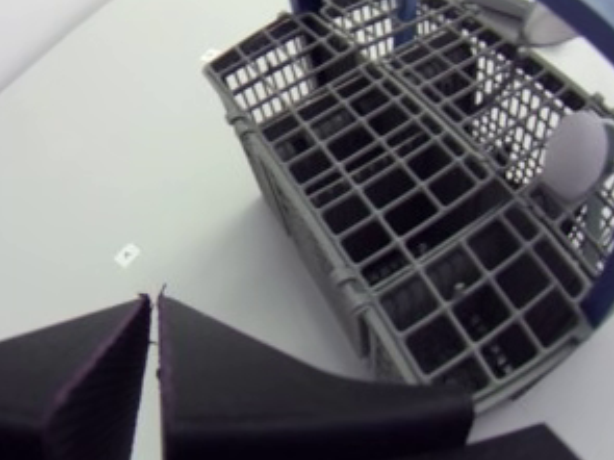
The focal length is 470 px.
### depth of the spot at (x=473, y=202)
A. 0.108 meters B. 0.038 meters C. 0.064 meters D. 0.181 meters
D

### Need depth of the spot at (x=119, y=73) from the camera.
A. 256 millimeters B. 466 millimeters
B

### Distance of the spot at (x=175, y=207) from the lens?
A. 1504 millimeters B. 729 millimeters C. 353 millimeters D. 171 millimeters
C

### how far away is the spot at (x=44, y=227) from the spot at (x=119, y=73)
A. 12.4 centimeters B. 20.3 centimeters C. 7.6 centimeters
B

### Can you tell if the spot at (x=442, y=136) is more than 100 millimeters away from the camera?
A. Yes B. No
A

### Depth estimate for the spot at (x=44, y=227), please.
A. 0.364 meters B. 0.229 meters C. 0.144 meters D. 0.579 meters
A

